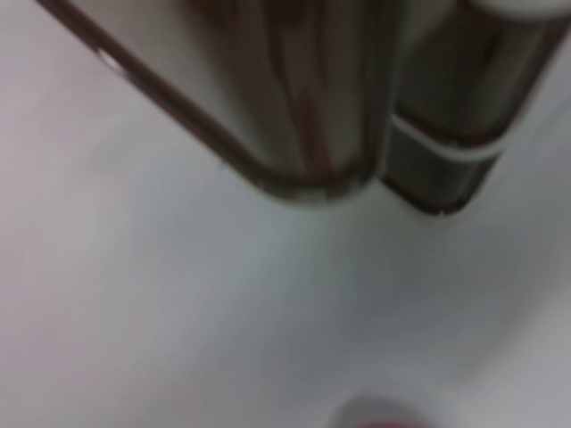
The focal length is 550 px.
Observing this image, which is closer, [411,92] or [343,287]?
[411,92]

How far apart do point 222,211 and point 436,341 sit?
0.445ft

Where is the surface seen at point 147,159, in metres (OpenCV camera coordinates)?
(-0.073, -0.030, 0.330)

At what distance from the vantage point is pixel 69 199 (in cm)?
33.0

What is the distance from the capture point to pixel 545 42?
15.0cm

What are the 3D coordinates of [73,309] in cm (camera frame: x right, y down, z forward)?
(-11.3, 5.8, 31.9)

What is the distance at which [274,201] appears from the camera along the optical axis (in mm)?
315

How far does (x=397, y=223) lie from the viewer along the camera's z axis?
0.30m

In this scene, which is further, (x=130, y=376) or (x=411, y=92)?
(x=130, y=376)

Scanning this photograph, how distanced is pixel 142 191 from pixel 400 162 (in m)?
0.15

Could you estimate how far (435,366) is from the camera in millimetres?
290

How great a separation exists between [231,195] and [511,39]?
0.20 metres

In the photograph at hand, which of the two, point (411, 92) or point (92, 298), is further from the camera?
point (92, 298)

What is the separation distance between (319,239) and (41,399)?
180 millimetres

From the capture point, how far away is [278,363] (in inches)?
11.83

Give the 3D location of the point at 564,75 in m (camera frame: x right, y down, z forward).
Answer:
(0.159, -0.073, 0.303)

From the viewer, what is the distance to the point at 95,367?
0.31m

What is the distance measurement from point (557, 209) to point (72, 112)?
28.2cm

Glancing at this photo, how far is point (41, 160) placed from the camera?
335 mm

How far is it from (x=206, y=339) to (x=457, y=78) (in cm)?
19.9

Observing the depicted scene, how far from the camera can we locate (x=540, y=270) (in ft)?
0.96
